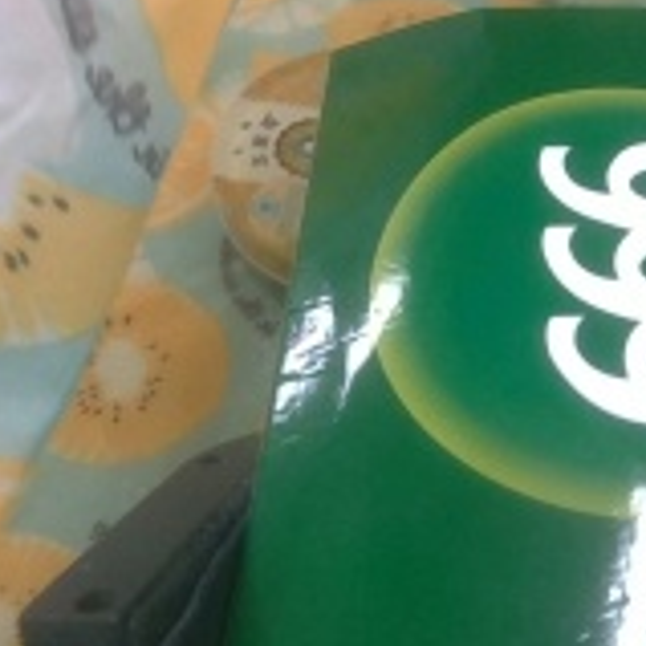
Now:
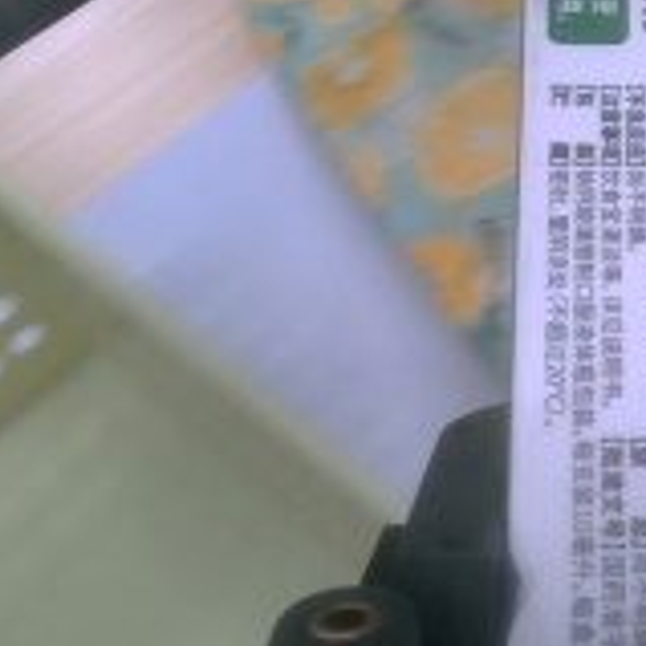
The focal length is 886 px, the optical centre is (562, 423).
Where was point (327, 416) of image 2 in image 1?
out of view
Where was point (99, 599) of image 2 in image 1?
out of view
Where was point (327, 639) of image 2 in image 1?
on the gripper
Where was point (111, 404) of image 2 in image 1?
out of view
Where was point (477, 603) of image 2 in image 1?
moved
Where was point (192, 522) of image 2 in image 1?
out of view
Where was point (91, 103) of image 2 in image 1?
out of view
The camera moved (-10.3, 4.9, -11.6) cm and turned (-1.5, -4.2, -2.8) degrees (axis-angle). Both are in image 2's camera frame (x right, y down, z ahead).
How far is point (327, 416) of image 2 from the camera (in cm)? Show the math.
Same point in image 1: out of view, so can't triangulate
Depth by eye ≈ 29.0 cm
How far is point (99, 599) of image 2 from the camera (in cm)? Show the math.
Same point in image 1: out of view, so can't triangulate
Depth by eye ≈ 25.8 cm
